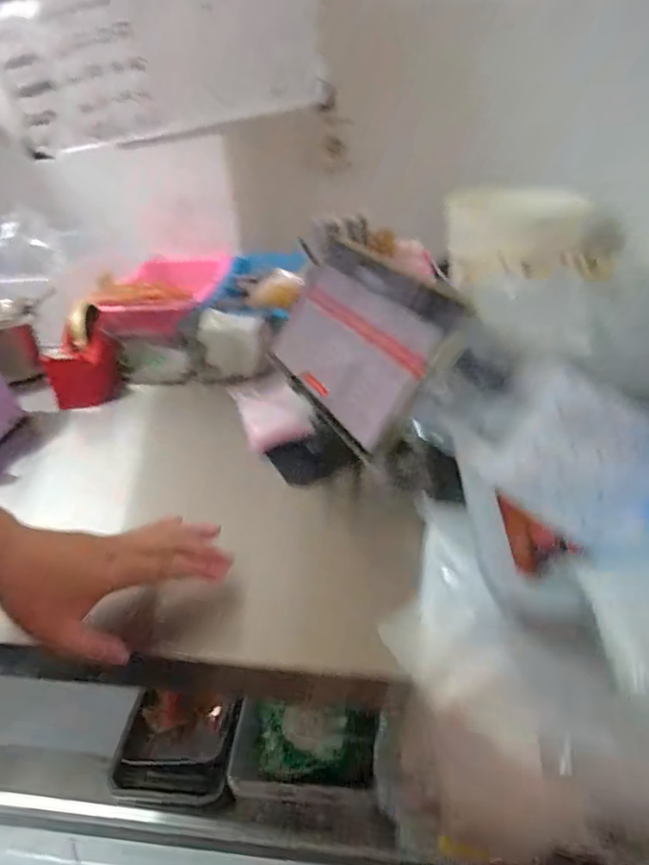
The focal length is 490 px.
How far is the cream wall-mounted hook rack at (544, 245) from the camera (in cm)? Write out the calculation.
Edges: (446, 241), (620, 226)
Real size ≈ 28.1 cm
Apparent size = √((620 - 446)² + (241 - 226)²) = 175 px
Distance = focal length · real size / apparent size = 490 · 28.1 / 175 = 78.7 cm
